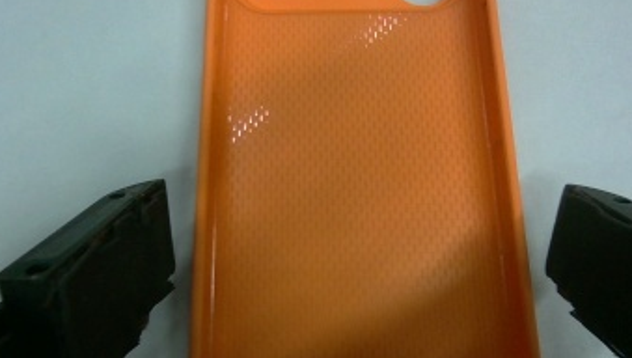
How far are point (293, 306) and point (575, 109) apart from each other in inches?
3.61

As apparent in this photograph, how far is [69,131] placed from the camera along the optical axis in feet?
0.358

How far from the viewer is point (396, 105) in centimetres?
10.9

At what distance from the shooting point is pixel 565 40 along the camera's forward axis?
0.376 ft

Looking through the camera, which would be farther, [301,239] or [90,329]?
[301,239]

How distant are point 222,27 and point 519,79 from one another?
0.083m

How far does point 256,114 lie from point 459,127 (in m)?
0.054

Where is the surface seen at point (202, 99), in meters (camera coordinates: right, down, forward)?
(-0.029, -0.020, 0.104)

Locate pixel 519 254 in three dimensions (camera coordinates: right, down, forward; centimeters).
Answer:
(4.9, 1.8, 9.6)

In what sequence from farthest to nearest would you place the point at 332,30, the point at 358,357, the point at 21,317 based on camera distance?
the point at 332,30, the point at 358,357, the point at 21,317

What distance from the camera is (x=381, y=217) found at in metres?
0.101

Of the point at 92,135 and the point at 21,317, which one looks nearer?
the point at 21,317

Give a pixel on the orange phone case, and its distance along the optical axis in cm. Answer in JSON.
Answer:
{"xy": [360, 192], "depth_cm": 10.2}

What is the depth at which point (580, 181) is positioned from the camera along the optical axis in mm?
104

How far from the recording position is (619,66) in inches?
4.42

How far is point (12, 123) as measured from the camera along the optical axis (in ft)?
0.360

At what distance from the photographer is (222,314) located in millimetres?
96
